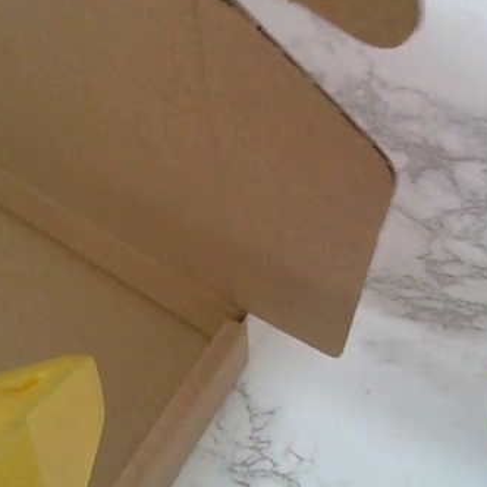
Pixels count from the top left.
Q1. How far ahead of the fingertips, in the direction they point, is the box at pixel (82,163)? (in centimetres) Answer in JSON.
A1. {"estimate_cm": 11.5}

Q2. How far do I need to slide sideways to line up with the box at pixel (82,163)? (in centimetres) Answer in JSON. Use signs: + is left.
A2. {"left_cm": 7.7}

